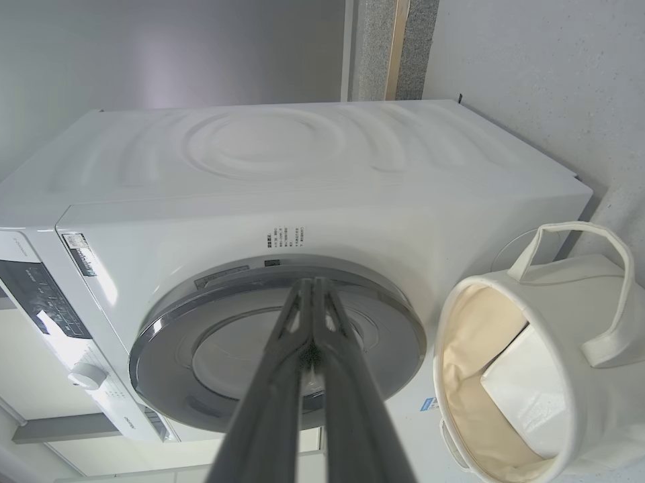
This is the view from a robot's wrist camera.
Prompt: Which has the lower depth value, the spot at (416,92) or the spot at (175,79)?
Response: It's the spot at (416,92).

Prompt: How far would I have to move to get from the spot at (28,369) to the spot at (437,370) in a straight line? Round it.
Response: roughly 206 centimetres

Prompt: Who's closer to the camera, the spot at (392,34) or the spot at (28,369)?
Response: The spot at (392,34).

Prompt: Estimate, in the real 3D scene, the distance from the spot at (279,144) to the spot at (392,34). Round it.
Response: 56 centimetres or so.

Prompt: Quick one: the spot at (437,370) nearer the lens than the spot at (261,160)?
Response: no

